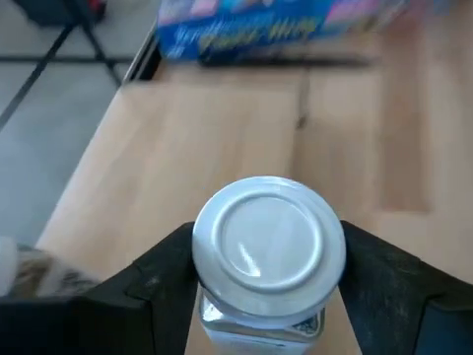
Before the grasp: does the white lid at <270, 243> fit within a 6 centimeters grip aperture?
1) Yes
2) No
1) Yes
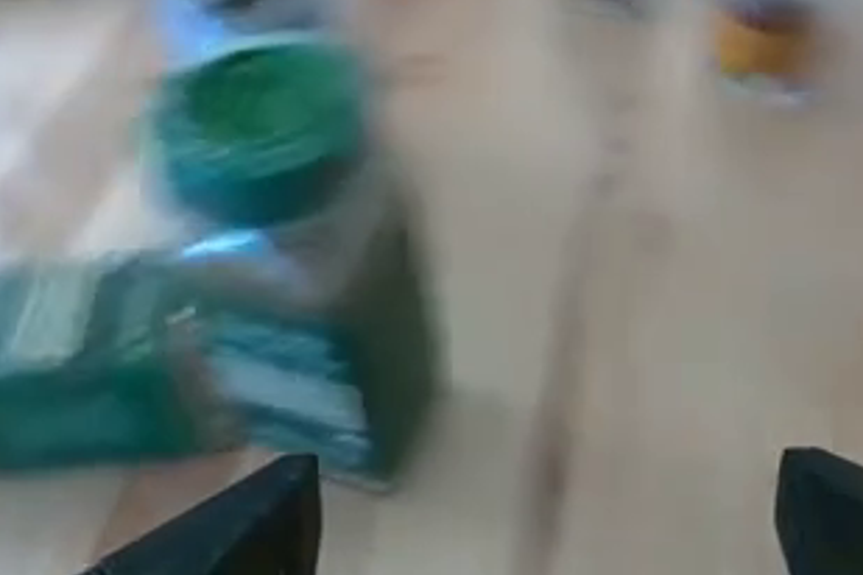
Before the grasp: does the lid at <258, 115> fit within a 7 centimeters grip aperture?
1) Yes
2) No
1) Yes
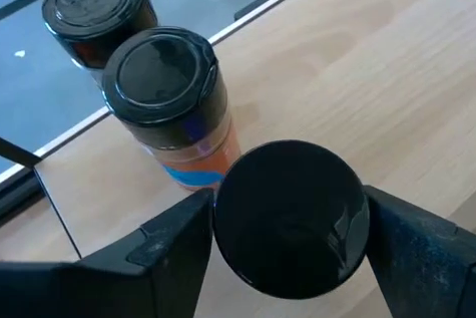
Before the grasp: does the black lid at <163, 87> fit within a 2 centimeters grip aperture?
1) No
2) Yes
1) No
